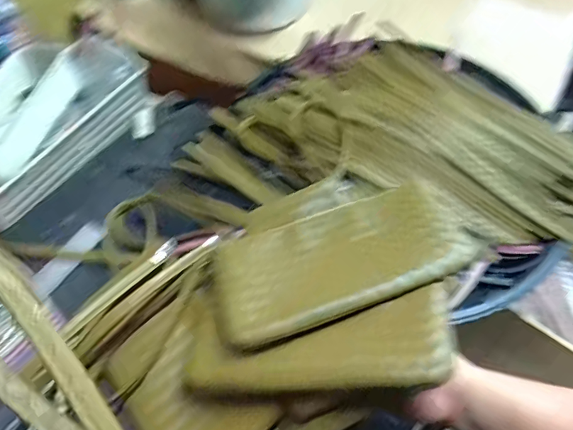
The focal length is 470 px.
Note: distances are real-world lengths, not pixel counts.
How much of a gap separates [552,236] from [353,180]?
0.220 metres

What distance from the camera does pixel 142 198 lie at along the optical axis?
550 mm

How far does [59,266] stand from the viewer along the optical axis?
0.523 m

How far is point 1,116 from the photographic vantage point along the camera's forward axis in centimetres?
57.7

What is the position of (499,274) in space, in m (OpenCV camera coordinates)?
(0.221, 0.062, 0.474)

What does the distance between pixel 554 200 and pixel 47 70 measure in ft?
2.039

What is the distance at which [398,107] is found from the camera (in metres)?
0.577

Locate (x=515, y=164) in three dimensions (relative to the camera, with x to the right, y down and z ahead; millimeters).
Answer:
(261, -57, 521)

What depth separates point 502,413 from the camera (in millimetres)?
341

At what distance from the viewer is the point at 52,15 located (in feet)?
2.644

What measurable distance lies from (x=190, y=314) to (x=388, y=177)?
0.258m

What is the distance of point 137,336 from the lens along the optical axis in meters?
0.423

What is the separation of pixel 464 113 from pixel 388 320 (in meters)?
0.343

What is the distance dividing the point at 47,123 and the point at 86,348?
11.93 inches

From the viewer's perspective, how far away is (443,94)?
0.612 metres

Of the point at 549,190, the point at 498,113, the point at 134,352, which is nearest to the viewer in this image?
the point at 134,352

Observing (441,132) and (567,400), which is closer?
(567,400)

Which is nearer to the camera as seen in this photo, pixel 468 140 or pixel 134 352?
pixel 134 352

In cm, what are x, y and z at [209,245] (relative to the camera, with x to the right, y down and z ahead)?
(-7.0, 2.8, 43.5)

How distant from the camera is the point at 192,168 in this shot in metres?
0.548

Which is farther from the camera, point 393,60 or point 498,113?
point 393,60

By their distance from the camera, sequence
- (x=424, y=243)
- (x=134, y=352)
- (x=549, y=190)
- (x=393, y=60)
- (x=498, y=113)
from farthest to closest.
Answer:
(x=393, y=60)
(x=498, y=113)
(x=549, y=190)
(x=134, y=352)
(x=424, y=243)

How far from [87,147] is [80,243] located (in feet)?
0.489
